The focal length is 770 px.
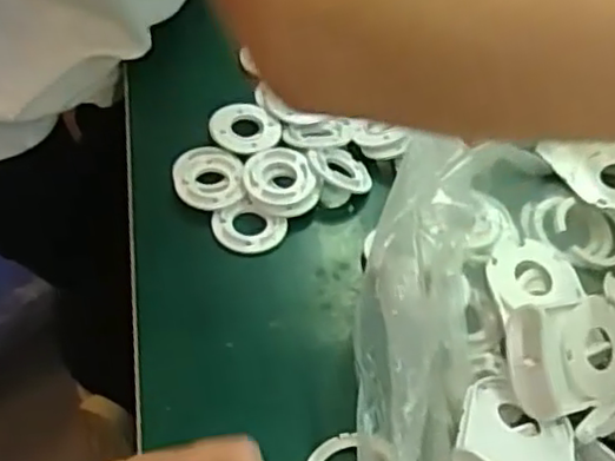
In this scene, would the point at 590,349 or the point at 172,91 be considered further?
the point at 172,91

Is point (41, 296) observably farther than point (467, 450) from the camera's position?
Yes

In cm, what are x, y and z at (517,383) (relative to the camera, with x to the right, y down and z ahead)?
(10.6, 7.7, 38.3)

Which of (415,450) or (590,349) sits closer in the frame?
(415,450)

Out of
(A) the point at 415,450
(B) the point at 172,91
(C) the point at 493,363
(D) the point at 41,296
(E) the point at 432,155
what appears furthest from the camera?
(D) the point at 41,296

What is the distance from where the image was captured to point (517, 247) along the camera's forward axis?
0.453 meters

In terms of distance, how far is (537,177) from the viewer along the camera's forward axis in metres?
0.514

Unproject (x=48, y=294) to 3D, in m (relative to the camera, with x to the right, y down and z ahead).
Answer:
(-0.434, 0.107, 1.277)

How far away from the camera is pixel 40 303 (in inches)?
50.07

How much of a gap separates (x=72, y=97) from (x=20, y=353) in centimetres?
85.4

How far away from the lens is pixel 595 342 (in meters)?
0.413

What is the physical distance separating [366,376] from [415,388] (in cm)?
2.3

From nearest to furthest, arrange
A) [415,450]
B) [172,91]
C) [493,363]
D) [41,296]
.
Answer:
1. [415,450]
2. [493,363]
3. [172,91]
4. [41,296]

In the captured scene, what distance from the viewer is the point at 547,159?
52.3 centimetres

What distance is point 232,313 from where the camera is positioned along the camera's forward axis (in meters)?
0.430

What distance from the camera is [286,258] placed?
45.8cm

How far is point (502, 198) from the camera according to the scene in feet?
1.632

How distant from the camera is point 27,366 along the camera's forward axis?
1281 millimetres

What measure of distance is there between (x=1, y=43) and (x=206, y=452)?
354mm

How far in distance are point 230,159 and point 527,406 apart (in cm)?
23.5

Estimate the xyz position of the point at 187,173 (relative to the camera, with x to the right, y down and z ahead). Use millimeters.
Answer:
(-74, -35, 477)

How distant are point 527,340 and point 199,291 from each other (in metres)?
0.181

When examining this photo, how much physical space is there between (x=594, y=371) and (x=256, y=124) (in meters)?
0.263
